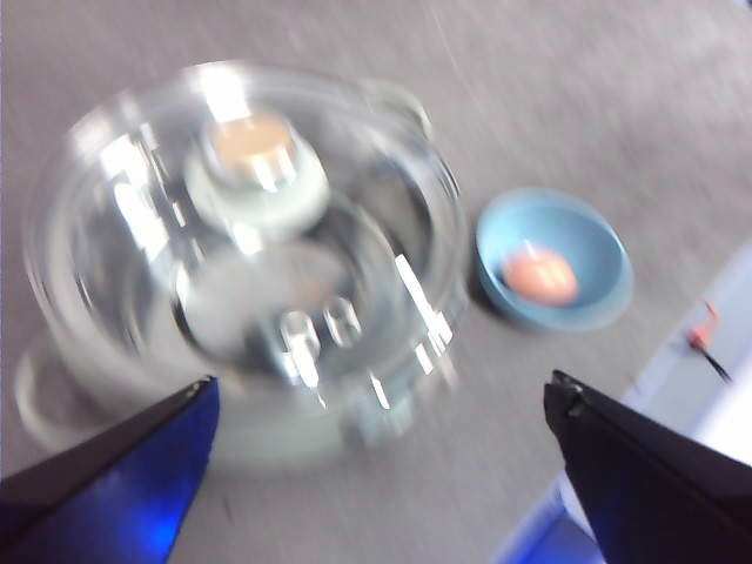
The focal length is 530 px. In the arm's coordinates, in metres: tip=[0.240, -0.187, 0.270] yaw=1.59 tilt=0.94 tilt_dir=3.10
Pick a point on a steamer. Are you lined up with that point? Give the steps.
Steamer: pixel (253, 411)
Going straight down, the gripper lands at: (349, 540)
Error right in the image ~ -0.053 m
Error up in the image ~ 0.039 m
Image right, in the arm's axes = (cos(yaw), sin(yaw)) = (cos(1.59), sin(1.59)) = (-0.019, 1.000)
Image up, in the arm's axes = (-sin(yaw), cos(yaw)) = (-1.000, -0.019)
Move = error right * image right + error up * image up = -0.053 * (-0.019, 1.000) + 0.039 * (-1.000, -0.019) = (-0.038, -0.054) m
Target = tip + move = (0.240, -0.187) + (-0.038, -0.054) = (0.202, -0.241) m
Length of the move = sqrt((-0.038)**2 + (-0.054)**2) = 0.066 m
Lined up (within 0.02 m)? 0.066 >= 0.02, so no
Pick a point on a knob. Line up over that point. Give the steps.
Knob: pixel (253, 165)
Going straight down, the gripper lands at: (349, 540)
Error right in the image ~ -0.058 m
Error up in the image ~ 0.137 m
Image right, in the arm's axes = (cos(yaw), sin(yaw)) = (cos(1.59), sin(1.59)) = (-0.019, 1.000)
Image up, in the arm's axes = (-sin(yaw), cos(yaw)) = (-1.000, -0.019)
Move = error right * image right + error up * image up = -0.058 * (-0.019, 1.000) + 0.137 * (-1.000, -0.019) = (-0.136, -0.061) m
Target = tip + move = (0.240, -0.187) + (-0.136, -0.061) = (0.104, -0.248) m
Length of the move = sqrt((-0.136)**2 + (-0.061)**2) = 0.149 m
Already lined up (within 0.02 m)? 0.149 >= 0.02, so no
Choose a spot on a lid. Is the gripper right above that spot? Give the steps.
Lid: pixel (131, 295)
Going straight down, the gripper lands at: (349, 540)
Error right in the image ~ -0.146 m
Error up in the image ~ 0.129 m
Image right, in the arm's axes = (cos(yaw), sin(yaw)) = (cos(1.59), sin(1.59)) = (-0.019, 1.000)
Image up, in the arm's axes = (-sin(yaw), cos(yaw)) = (-1.000, -0.019)
Move = error right * image right + error up * image up = -0.146 * (-0.019, 1.000) + 0.129 * (-1.000, -0.019) = (-0.126, -0.148) m
Target = tip + move = (0.240, -0.187) + (-0.126, -0.148) = (0.114, -0.335) m
Length of the move = sqrt((-0.126)**2 + (-0.148)**2) = 0.194 m
Lined up (within 0.02 m)? 0.194 >= 0.02, so no
